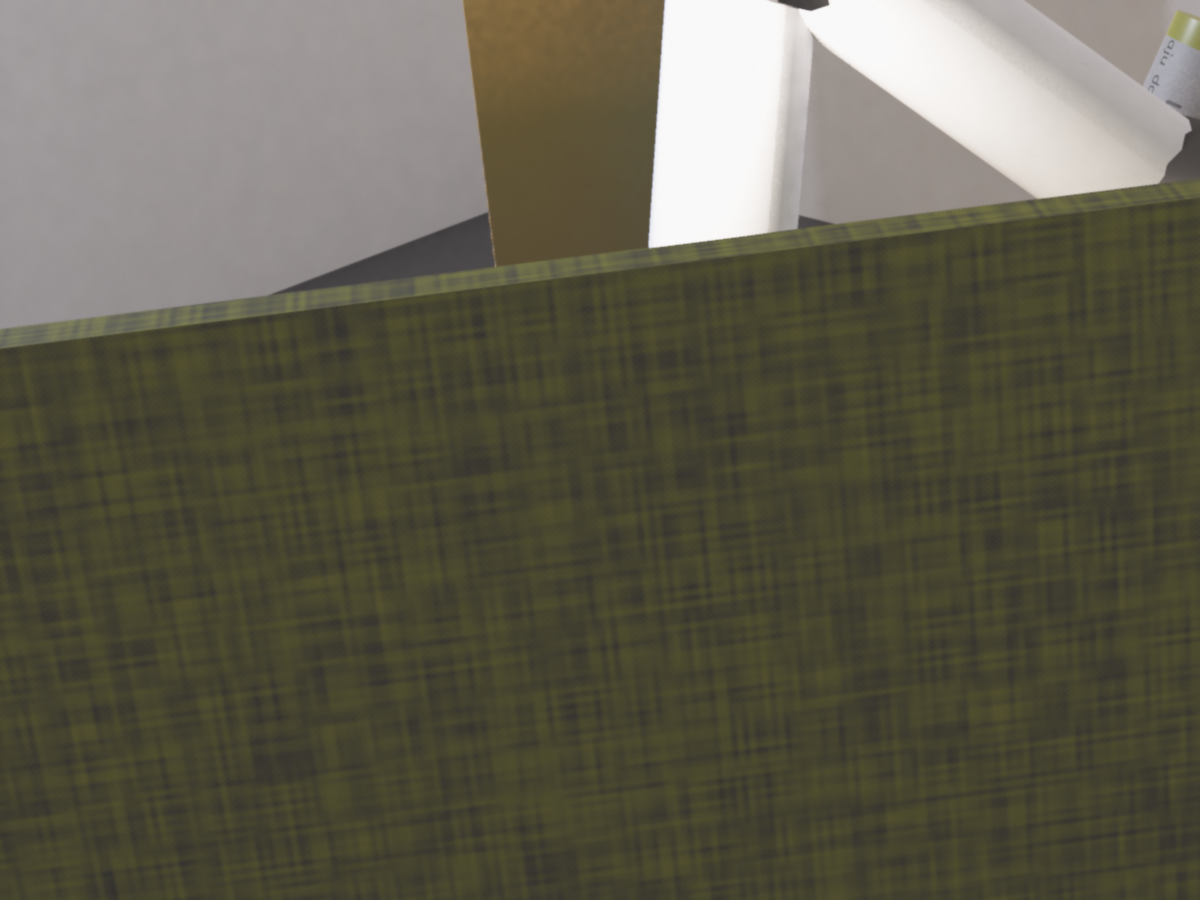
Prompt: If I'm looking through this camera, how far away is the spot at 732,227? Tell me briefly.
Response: 1.33 m from the camera.

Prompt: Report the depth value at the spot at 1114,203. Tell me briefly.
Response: Somewhere near 0.95 m.

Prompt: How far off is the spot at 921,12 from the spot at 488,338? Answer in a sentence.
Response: They're about 0.44 m apart.

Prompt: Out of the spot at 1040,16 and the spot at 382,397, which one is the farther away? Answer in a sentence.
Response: It would be the spot at 1040,16.

